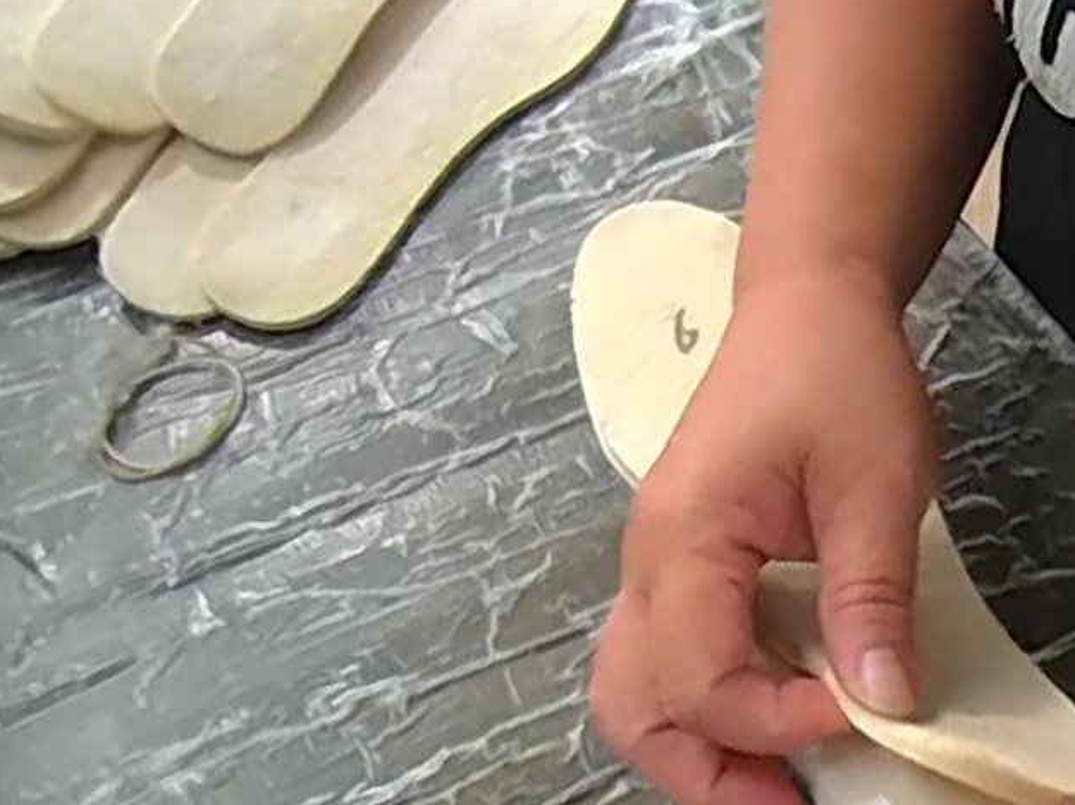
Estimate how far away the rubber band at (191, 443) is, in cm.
43.9
